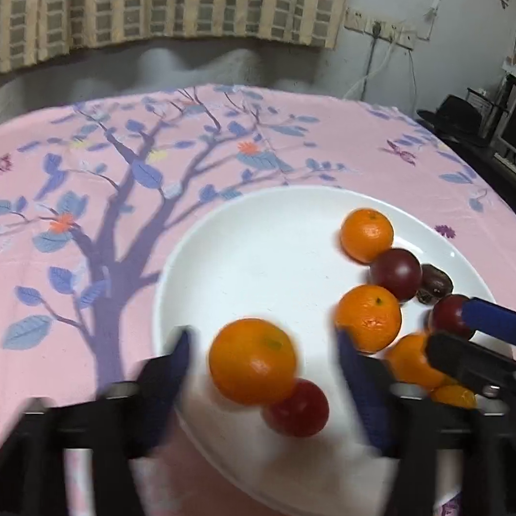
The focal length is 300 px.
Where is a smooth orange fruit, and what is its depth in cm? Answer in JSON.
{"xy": [252, 359], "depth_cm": 11.5}
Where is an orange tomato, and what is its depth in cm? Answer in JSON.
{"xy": [365, 231], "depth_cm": 22.3}
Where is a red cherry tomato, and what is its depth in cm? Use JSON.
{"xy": [304, 414], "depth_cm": 12.9}
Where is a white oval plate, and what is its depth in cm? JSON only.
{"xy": [266, 256], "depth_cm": 22.7}
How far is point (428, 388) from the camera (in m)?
0.141
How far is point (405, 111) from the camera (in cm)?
108.5
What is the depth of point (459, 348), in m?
0.102
